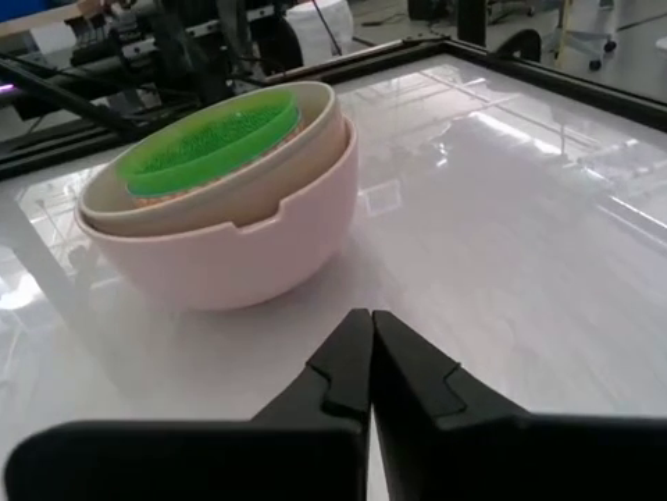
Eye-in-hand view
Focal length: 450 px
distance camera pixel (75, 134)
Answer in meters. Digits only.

0.743

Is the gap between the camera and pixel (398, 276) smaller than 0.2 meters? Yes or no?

No.

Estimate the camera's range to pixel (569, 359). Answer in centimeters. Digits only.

23.6

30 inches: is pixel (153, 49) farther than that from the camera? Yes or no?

No.

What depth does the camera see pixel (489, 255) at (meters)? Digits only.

0.319

